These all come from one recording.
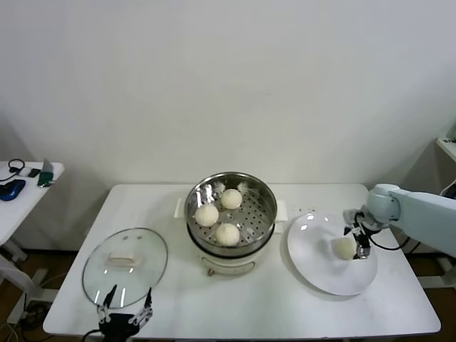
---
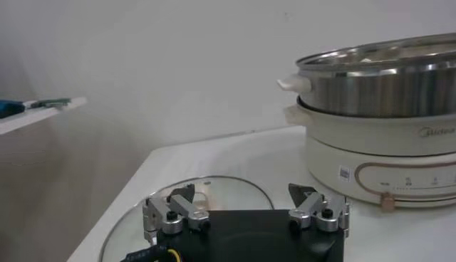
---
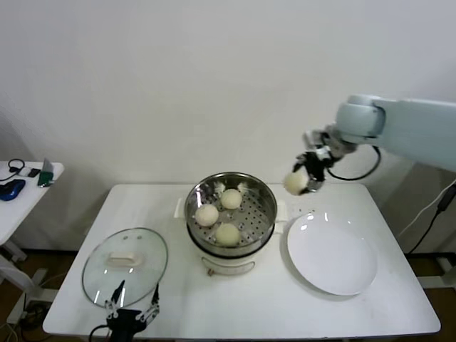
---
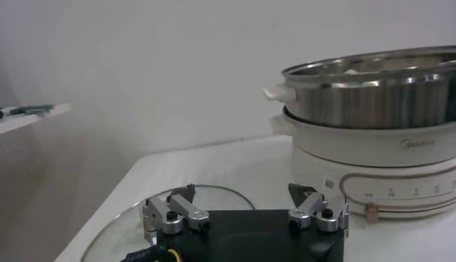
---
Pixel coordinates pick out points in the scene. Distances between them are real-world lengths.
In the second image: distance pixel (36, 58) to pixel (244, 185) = 68.8 centimetres
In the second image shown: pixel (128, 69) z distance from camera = 67.1 centimetres
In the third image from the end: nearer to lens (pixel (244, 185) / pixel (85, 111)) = pixel (244, 185)
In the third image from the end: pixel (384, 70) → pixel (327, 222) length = 22.4 centimetres
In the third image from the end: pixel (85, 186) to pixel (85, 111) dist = 27.3 centimetres
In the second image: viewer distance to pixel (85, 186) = 80.7 centimetres
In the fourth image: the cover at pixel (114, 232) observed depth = 40.6 centimetres
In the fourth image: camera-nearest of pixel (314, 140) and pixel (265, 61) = pixel (314, 140)
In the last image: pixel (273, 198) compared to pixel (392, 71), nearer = pixel (392, 71)
